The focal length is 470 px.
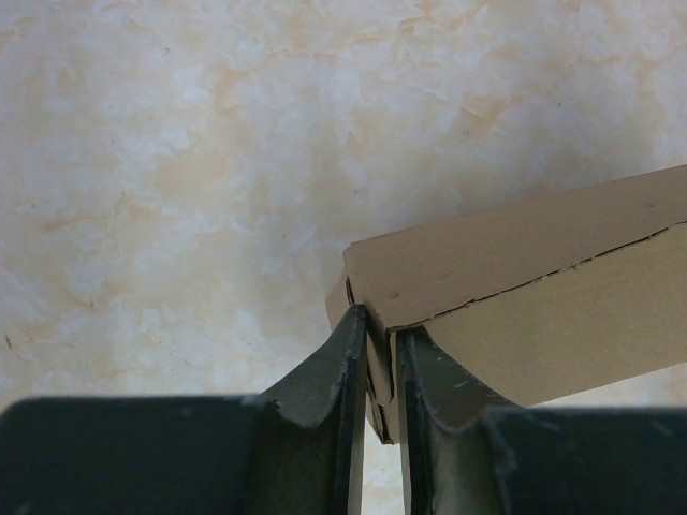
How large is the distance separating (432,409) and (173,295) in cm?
29.7

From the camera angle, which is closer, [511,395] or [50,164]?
[511,395]

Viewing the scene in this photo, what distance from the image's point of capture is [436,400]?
75 mm

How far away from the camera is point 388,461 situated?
339mm

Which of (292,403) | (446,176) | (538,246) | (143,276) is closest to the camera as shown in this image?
(292,403)

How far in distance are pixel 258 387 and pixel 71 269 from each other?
0.151 meters

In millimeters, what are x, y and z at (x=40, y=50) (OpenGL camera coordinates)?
(-212, 145, -341)

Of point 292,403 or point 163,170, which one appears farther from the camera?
point 163,170

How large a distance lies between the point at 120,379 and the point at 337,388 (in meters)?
0.294

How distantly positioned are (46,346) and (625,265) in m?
0.349

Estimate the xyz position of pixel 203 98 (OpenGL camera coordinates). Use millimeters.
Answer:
(-101, 117, -348)

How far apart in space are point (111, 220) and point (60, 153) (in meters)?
0.058

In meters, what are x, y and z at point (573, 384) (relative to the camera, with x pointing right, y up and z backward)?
(0.088, -0.049, -0.169)

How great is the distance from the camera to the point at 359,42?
1.183 ft

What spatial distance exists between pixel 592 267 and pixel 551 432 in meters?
0.150

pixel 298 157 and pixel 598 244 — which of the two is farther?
pixel 298 157

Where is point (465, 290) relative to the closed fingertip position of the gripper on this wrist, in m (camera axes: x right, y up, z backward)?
(0.025, 0.009, 0.005)

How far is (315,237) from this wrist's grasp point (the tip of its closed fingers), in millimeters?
203

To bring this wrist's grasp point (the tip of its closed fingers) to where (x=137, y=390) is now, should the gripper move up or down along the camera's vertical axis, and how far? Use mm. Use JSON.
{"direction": "down", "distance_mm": 72}

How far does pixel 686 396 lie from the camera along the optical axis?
0.360m

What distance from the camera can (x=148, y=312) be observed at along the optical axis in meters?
0.334

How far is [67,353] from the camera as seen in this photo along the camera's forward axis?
32.8 cm

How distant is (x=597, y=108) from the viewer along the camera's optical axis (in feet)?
1.224

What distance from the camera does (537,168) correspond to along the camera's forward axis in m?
0.365

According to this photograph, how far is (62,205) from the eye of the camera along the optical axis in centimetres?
33.5

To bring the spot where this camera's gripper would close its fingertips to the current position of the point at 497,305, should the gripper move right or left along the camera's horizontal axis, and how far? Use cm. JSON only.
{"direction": "right", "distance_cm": 4.1}

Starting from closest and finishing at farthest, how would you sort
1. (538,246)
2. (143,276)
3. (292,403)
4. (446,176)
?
(292,403)
(538,246)
(143,276)
(446,176)
